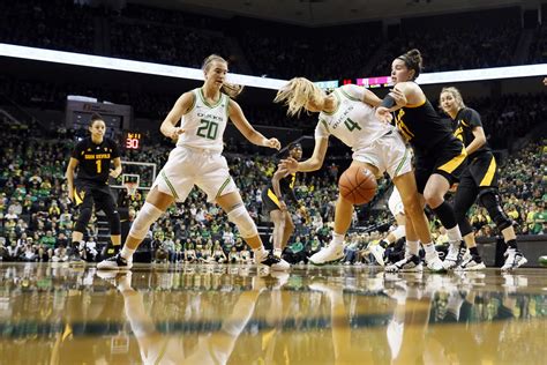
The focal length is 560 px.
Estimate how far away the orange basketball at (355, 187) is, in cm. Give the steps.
Opposite edges: (357, 164), (357, 205)
Physical size ≈ 30.7 cm
Apparent size = 205 - 164 = 41 px
Depth = focal length × physical size / apparent size = 560 × 30.7 / 41 = 419.3 cm
